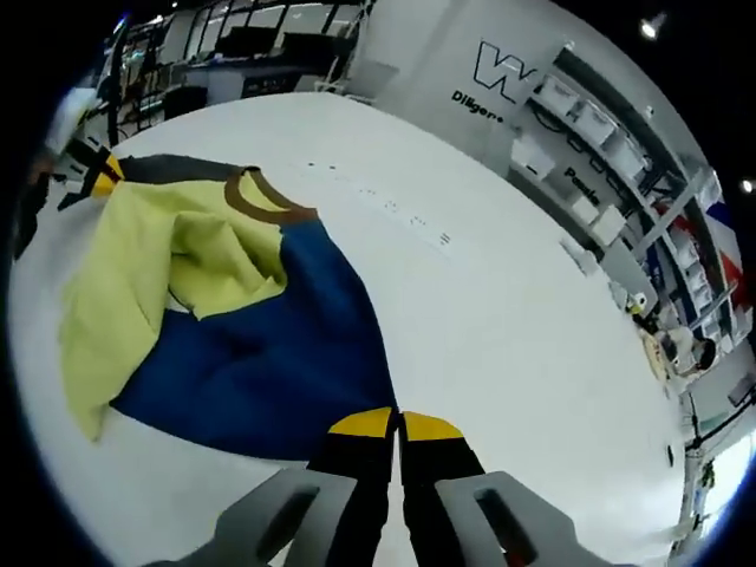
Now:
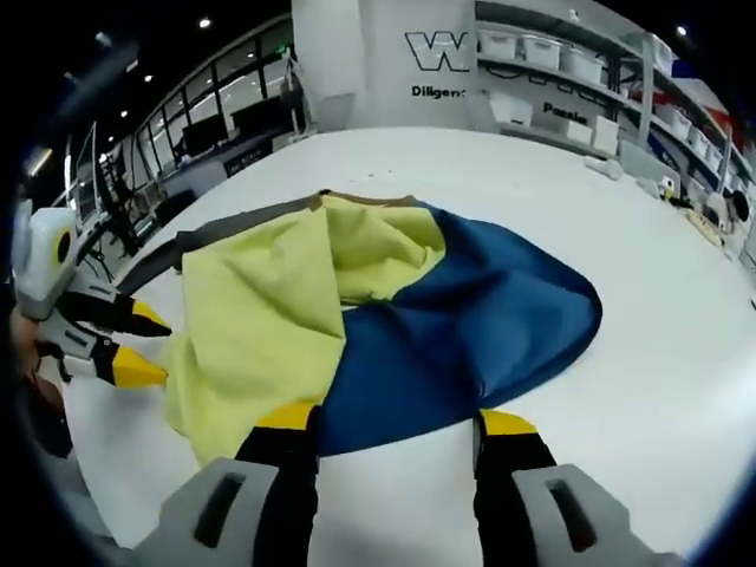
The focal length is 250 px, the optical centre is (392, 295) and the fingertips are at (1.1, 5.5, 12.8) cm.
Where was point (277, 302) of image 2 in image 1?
[132, 274]
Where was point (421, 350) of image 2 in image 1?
[198, 376]
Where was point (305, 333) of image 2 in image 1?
[137, 313]
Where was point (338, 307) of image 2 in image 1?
[161, 305]
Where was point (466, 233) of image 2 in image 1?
[307, 282]
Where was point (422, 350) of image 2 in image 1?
[199, 377]
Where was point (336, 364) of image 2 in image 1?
[144, 354]
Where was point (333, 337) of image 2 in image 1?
[151, 330]
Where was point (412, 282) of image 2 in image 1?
[225, 312]
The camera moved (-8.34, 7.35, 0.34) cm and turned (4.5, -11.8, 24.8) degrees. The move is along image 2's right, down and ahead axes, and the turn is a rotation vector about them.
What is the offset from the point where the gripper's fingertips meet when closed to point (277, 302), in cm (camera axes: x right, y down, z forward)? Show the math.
Match in image 1: (132, 274)
Lens distortion: too large to triangulate
Depth ~ 15.0 cm
Right of the camera ~ -7.5 cm
Down from the camera ~ 0.5 cm
Offset = (right, down, depth) - fingertips = (-7.5, 0.5, 15.0) - (1.1, 5.5, 12.8) = (-8.6, -5.0, 2.2) cm
Would the fingertips close on that exact spot? no
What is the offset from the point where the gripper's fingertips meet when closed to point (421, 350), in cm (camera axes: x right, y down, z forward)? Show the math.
Match in image 1: (198, 376)
Lens distortion: too large to triangulate
Depth ~ 13.9 cm
Right of the camera = (x - centre x) * depth / focal length = (421 - 392) * 13.9 / 250 = 1.6 cm
Down from the camera = (y - centre y) * depth / focal length = (350 - 295) * 13.9 / 250 = 3.1 cm
Offset = (right, down, depth) - fingertips = (1.6, 3.1, 13.9) - (1.1, 5.5, 12.8) = (0.5, -2.4, 1.1) cm
Would the fingertips close on that exact spot? no
